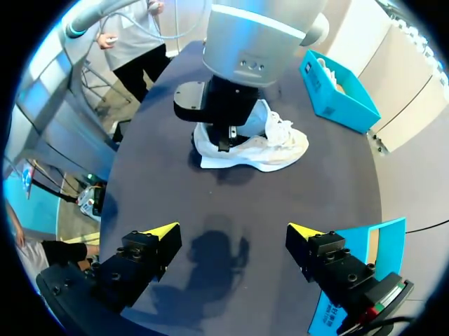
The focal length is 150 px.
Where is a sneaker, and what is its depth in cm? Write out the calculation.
Position in the image: (271, 152)
Edge pixels: (201, 160), (291, 126)
Size in the image = sqrt((291 - 201)^2 + (160 - 126)^2) = 96 px
Physical size ≈ 22.3 cm
Depth = focal length * physical size / size in the image = 150 * 22.3 / 96 = 34.8 cm
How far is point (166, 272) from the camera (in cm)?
26.1
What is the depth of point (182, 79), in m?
0.471
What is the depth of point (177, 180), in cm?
34.0
